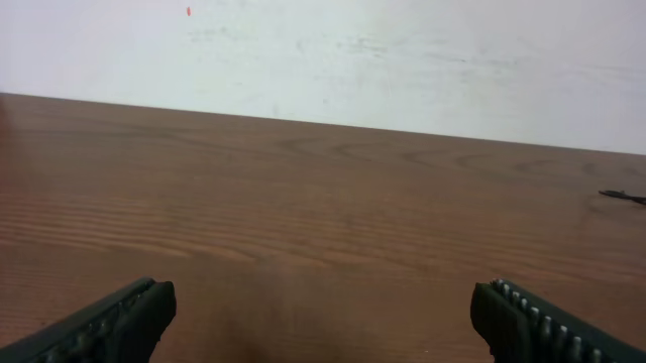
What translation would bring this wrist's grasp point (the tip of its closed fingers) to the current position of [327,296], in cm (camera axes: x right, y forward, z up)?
(0.3, 19.6, -6.9)

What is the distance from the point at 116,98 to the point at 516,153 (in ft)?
2.358

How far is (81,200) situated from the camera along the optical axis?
0.363 meters

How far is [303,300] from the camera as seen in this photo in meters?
0.286

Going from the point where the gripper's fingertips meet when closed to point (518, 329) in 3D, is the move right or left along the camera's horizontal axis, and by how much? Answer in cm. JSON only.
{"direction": "right", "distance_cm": 4.8}

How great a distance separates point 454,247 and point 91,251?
0.368 meters

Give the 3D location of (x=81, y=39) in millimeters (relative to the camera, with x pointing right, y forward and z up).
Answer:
(-389, 518, 227)

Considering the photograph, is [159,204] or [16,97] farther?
[16,97]

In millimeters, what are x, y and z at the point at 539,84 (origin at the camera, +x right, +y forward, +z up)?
(378, 572, 172)

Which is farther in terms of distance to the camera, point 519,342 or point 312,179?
point 312,179

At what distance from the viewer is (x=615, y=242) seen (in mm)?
401

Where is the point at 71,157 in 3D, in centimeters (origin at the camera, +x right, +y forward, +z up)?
(-33.6, 43.0, 3.2)

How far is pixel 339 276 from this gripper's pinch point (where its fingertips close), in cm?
22.4

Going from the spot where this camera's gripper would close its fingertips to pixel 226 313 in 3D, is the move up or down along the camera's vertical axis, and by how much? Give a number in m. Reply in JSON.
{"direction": "down", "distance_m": 0.074}

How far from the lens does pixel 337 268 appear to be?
1.050 ft

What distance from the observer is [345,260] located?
1.083 ft

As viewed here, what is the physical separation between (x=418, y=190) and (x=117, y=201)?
37.5 cm

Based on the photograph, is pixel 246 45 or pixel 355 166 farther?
pixel 246 45

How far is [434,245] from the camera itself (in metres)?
0.363

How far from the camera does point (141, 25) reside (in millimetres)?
510

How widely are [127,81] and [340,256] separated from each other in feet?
1.582

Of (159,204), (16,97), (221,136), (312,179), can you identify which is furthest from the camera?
(16,97)

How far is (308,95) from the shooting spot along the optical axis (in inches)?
22.56

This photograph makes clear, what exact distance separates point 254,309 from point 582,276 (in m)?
0.341

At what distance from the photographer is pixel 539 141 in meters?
0.630

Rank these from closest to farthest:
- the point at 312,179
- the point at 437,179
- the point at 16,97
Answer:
1. the point at 312,179
2. the point at 437,179
3. the point at 16,97

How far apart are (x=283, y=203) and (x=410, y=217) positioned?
156mm
